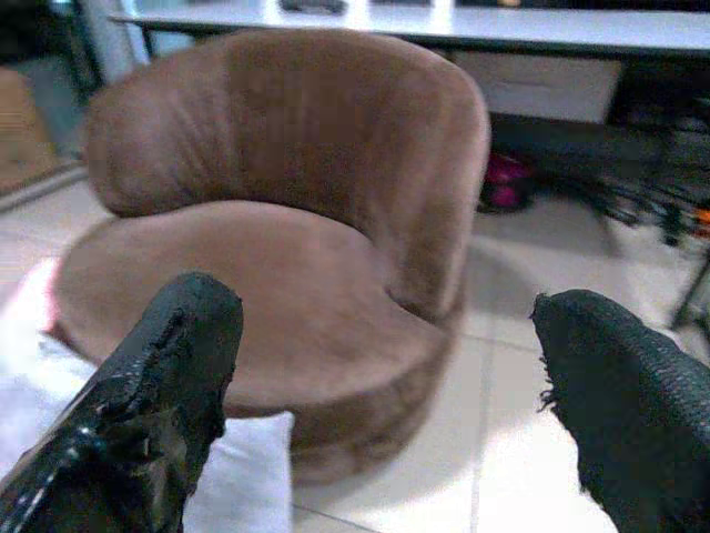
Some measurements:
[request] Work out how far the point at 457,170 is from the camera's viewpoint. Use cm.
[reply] 65.6
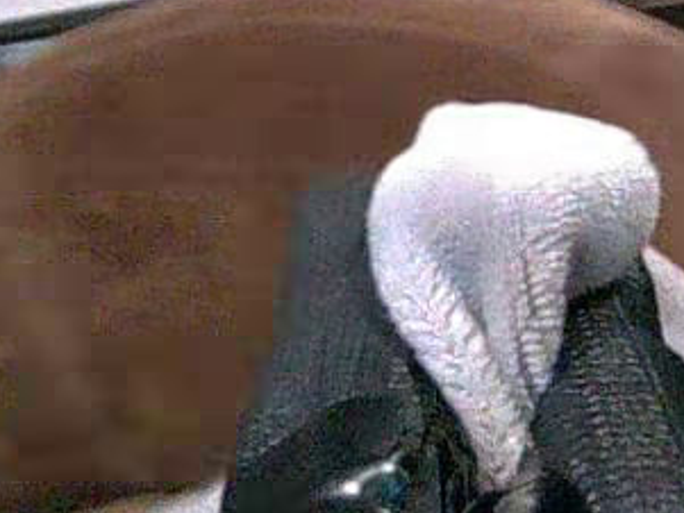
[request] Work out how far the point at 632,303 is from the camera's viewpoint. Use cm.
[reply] 7.0
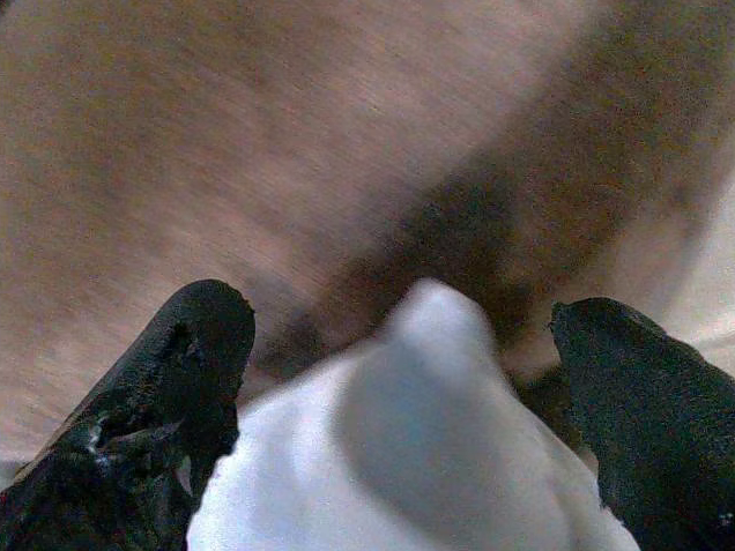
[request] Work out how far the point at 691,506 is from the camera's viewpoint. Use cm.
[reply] 6.3
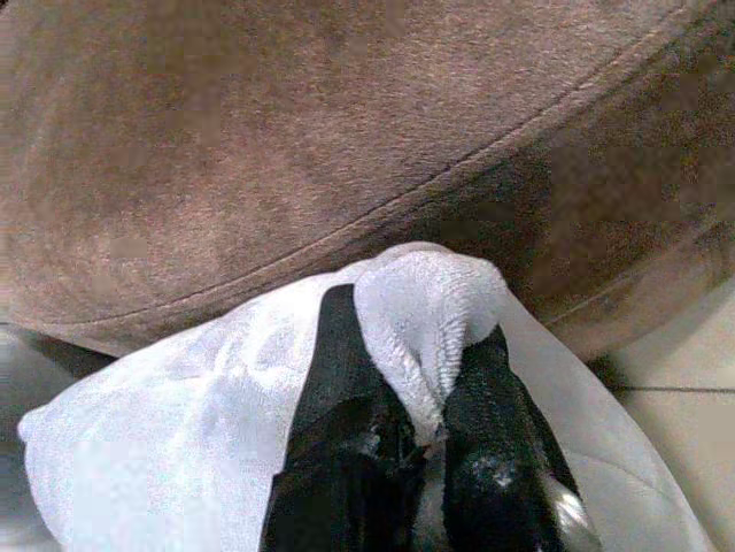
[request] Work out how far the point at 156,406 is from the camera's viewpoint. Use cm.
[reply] 12.6
